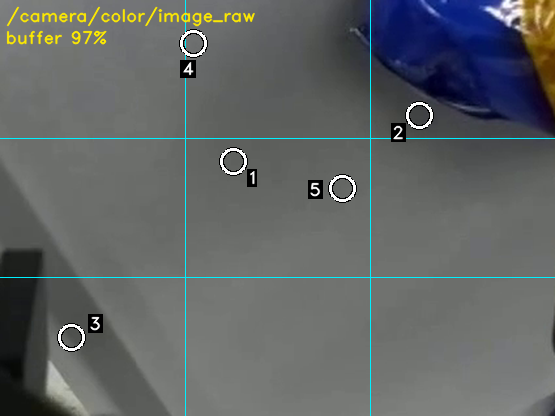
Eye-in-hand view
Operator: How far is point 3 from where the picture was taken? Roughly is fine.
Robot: 33 cm
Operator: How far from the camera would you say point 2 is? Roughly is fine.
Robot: 28 cm
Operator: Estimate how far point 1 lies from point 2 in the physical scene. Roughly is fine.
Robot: 6 cm
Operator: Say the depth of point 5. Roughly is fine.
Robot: 30 cm
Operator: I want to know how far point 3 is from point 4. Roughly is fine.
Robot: 12 cm
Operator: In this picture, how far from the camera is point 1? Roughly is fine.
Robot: 30 cm
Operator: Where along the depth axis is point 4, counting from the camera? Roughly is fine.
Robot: 27 cm
